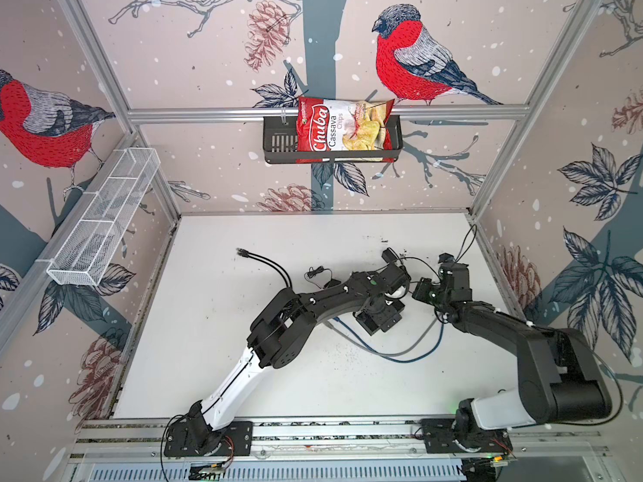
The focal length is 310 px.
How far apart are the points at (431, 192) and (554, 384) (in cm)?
89.0
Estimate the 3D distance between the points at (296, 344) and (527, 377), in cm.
36.4
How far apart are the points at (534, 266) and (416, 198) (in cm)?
46.4
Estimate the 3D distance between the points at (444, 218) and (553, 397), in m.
0.89
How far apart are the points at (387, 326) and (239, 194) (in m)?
0.74
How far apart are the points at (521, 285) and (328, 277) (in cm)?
62.7
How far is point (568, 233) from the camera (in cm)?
82.3
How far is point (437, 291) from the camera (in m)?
0.82
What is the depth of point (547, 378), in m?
0.45
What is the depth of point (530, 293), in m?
0.98
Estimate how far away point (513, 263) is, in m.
1.06
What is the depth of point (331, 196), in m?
1.25
